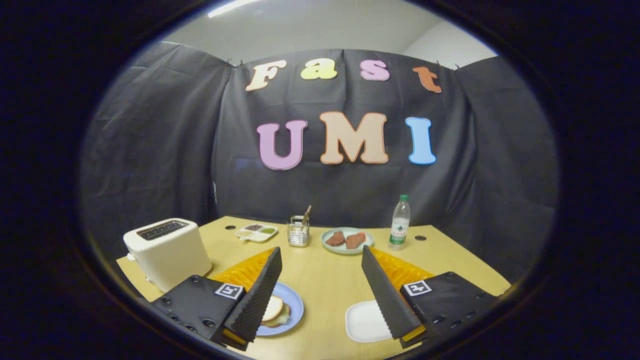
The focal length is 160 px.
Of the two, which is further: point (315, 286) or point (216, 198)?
point (216, 198)

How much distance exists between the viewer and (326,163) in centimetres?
88.1

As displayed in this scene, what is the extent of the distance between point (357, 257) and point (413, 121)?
34.15 inches

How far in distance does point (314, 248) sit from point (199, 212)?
796mm

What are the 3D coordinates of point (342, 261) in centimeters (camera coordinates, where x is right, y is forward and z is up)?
(5.8, 47.9, -28.0)

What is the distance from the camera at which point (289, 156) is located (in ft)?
2.962

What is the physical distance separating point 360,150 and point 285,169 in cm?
43.3

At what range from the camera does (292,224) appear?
0.591m

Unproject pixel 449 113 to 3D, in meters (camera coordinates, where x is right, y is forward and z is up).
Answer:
(0.811, 0.724, 0.546)

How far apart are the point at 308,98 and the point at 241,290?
1049 millimetres

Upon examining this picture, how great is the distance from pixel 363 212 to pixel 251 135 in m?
0.867

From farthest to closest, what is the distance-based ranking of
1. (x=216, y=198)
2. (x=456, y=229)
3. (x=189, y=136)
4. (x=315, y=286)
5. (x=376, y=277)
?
(x=216, y=198), (x=456, y=229), (x=189, y=136), (x=315, y=286), (x=376, y=277)

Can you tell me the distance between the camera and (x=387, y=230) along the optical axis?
2.426ft

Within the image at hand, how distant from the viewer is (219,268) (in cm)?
36.2

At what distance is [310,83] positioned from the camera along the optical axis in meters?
0.849

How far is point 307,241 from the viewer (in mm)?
600

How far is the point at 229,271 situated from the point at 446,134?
1.130m

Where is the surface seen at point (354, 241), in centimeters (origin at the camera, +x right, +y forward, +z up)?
(11.2, 58.8, -24.0)

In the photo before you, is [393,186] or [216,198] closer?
[393,186]

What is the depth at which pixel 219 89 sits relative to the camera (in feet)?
2.644

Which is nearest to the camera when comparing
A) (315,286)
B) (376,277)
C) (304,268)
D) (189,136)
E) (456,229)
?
(376,277)

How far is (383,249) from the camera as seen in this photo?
544 mm

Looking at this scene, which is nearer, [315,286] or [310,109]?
[315,286]
